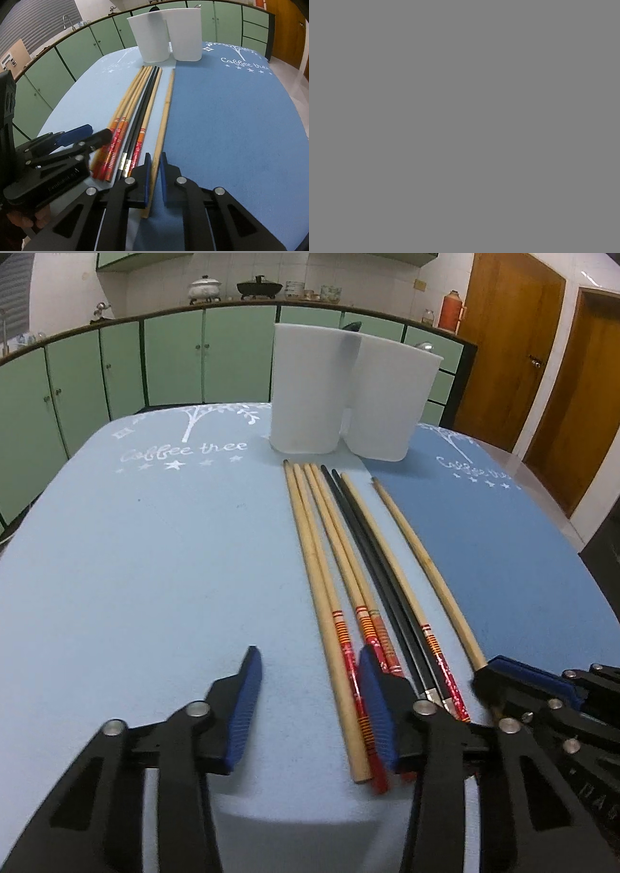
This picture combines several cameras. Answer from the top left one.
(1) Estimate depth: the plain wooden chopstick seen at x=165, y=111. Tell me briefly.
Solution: Estimated at 16.2 centimeters.
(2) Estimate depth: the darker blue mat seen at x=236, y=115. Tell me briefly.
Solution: Estimated at 13.6 centimeters.
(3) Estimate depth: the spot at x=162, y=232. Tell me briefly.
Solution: Estimated at 8.1 centimeters.
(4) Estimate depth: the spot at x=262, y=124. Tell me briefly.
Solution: Estimated at 11.7 centimeters.
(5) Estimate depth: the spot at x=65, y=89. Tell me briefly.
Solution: Estimated at 111.1 centimeters.
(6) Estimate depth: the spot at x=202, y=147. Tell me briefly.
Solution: Estimated at 12.4 centimeters.
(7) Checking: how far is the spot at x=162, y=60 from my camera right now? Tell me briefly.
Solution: Somewhere near 25.8 centimeters.
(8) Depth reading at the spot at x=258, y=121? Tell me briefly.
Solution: 12.2 centimeters or so.
